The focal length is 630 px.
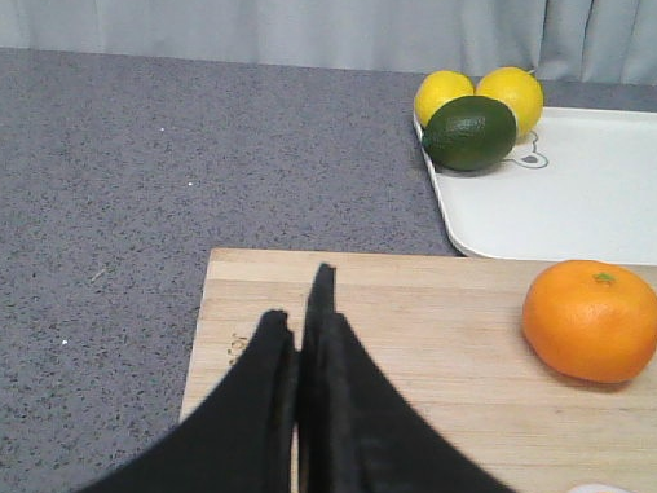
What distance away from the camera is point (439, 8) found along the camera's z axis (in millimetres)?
726

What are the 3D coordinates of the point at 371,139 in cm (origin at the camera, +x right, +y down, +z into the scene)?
(4.3, -10.7, 62.9)

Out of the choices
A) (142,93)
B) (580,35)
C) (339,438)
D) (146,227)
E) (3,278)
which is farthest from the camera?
(580,35)

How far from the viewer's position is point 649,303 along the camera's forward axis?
35.8 cm

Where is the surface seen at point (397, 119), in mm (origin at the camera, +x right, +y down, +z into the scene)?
(73, -134, 667)

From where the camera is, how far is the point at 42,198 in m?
0.508

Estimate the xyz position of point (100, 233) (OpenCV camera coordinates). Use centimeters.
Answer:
(-17.4, -1.0, 47.9)

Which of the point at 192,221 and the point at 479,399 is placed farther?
the point at 192,221

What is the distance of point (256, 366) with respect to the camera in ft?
0.326

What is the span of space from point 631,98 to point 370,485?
803 millimetres

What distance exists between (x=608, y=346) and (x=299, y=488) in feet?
0.941

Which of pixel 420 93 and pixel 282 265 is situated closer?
pixel 282 265

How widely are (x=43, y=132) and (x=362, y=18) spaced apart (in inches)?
14.71

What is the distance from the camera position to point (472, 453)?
33.5 cm

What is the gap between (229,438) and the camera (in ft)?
0.249

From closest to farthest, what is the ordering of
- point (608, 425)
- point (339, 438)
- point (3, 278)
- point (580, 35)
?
point (339, 438)
point (608, 425)
point (3, 278)
point (580, 35)

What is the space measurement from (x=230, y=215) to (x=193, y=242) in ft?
0.149

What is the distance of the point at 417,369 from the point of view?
37.5 centimetres

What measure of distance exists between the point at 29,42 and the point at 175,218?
1.300 ft

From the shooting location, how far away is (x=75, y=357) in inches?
15.08

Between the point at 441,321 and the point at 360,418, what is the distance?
0.334 m

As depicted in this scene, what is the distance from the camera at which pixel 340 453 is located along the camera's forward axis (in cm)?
7.8

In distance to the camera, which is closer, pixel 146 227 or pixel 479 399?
pixel 479 399
